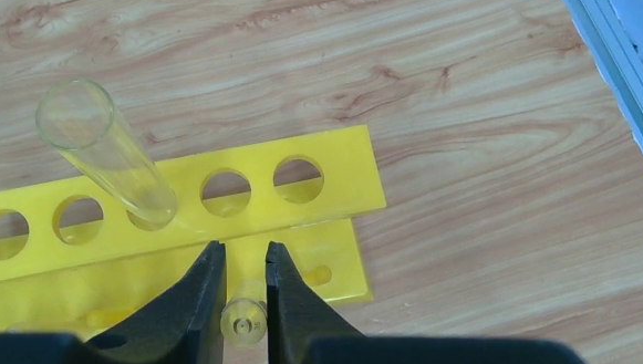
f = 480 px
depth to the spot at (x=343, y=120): 313 mm
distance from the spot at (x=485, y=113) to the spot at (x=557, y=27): 86 mm
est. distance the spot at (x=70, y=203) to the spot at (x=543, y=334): 273 mm
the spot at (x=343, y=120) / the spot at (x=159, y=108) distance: 120 mm
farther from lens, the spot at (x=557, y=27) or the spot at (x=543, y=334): the spot at (x=557, y=27)
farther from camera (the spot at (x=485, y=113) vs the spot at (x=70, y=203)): the spot at (x=485, y=113)
